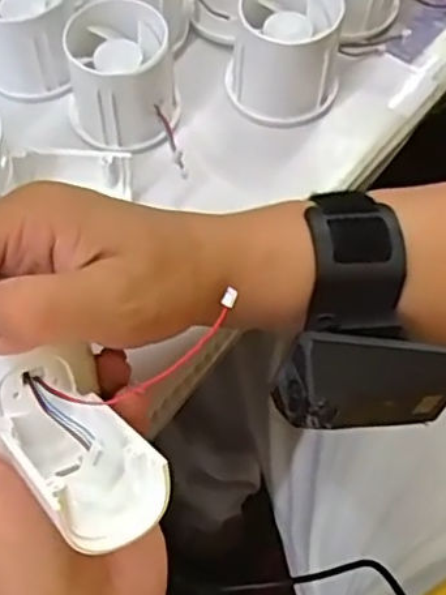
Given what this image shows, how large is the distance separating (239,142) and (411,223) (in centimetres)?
13.2

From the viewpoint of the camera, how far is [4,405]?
23.7 centimetres

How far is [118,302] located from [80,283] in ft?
0.043

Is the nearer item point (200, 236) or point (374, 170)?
point (200, 236)

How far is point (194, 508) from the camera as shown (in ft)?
2.969

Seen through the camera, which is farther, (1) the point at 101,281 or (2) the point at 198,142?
(2) the point at 198,142

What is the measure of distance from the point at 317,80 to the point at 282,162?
0.144 ft

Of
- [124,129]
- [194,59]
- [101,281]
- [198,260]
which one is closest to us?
[101,281]

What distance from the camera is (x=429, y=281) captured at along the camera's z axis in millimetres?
295

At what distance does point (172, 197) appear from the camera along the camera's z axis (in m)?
0.383

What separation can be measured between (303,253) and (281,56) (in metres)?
0.144

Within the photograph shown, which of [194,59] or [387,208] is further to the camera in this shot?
[194,59]

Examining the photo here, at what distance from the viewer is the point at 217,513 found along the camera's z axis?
90.7cm

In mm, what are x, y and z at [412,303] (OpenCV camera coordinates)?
(74, 3, 298)

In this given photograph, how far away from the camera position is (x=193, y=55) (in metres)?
0.429

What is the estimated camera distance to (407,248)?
29.2 cm

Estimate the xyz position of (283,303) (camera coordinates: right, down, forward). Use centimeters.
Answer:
(2.3, 0.2, 28.3)

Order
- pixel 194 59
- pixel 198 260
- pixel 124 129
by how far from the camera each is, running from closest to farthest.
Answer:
pixel 198 260, pixel 124 129, pixel 194 59

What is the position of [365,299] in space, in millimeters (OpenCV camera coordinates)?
(54, 1, 291)

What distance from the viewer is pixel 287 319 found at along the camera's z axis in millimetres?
289

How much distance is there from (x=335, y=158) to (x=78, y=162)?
13.1 centimetres

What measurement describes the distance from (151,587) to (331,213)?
0.152 m

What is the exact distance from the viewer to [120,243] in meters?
0.247
